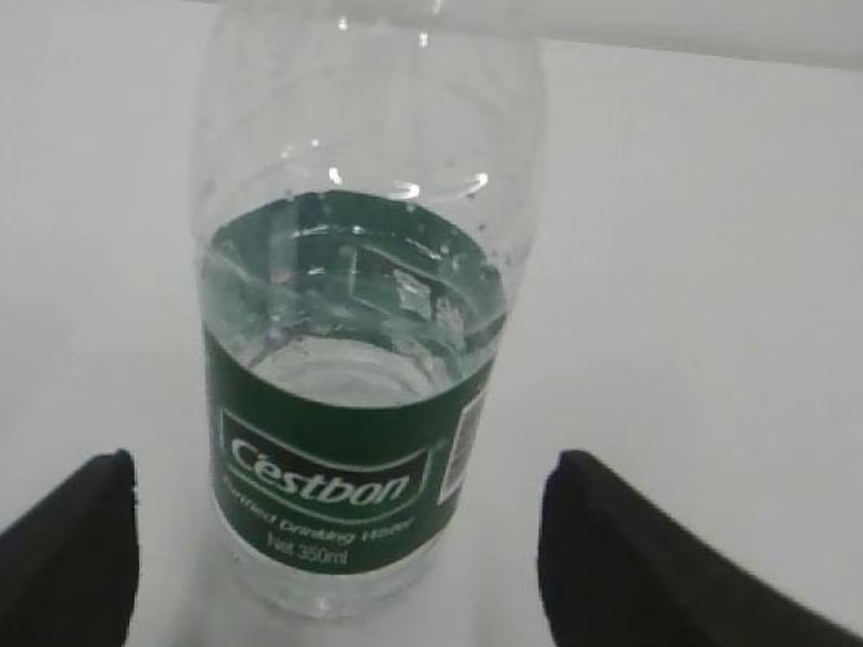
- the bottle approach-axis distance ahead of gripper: 0.247 m
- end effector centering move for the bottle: Right by 0.019 m and up by 0.002 m
